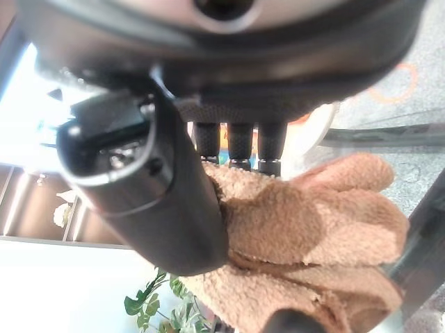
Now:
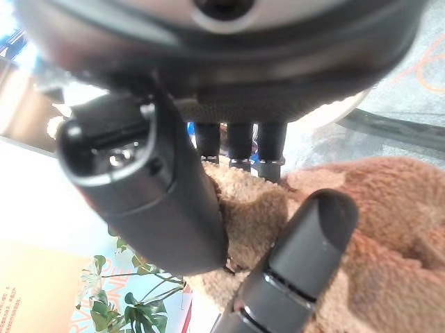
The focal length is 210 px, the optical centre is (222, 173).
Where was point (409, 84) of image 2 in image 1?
[374, 96]
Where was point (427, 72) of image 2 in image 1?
[385, 81]
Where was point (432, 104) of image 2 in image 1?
[402, 106]
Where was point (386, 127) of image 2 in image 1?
[368, 138]
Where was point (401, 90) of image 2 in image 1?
[368, 102]
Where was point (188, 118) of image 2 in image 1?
on the gripper
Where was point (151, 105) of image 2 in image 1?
on the gripper
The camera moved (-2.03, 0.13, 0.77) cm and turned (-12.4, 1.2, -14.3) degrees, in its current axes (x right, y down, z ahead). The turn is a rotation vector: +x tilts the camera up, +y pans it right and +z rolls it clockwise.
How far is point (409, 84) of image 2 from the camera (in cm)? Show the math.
Same point in image 1: (374, 96)
Lens distortion: small
Without the rotation = (374, 96) rotated by (12.4, -1.2, 14.3) degrees = (401, 86)
Shift in x = 401 − 409 = -8 px, too small to triangulate
Estimated depth ≈ 63.5 cm
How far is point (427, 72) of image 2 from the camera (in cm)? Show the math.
Same point in image 1: (385, 81)
Lens distortion: small
Without the rotation = (385, 81) rotated by (12.4, -1.2, 14.3) degrees = (420, 72)
Shift in x = 420 − 427 = -7 px, too small to triangulate
Estimated depth ≈ 60.5 cm
